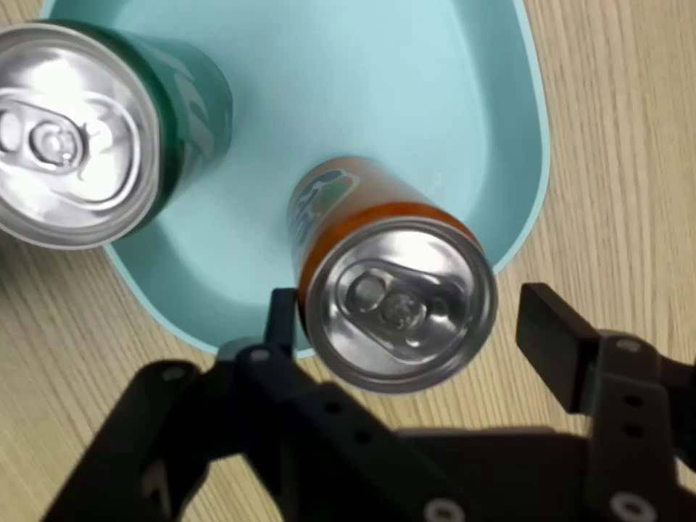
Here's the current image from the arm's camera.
### For this image, determine the depth of the teal plate at x=365, y=88. Tell me briefly.
Looks like 0.232 m.

### Need depth of the point at x=50, y=290 from the camera. Tell me briefly.
Depth: 0.246 m.

### Checking: how far is the point at x=642, y=67 from the teal plate at x=365, y=88? Tell me briefly.
The distance is about 0.123 m.

### Give the depth of the point at x=655, y=492 relative to the camera. Tell me briefly.
0.077 m or so.

### Checking: how far is the point at x=554, y=284 from my camera right now? Tell me briefly.
It's 0.274 m away.

### Tell me if the point at x=256, y=38 is nearer to the camera than 0.1 m. Answer yes or no.
no

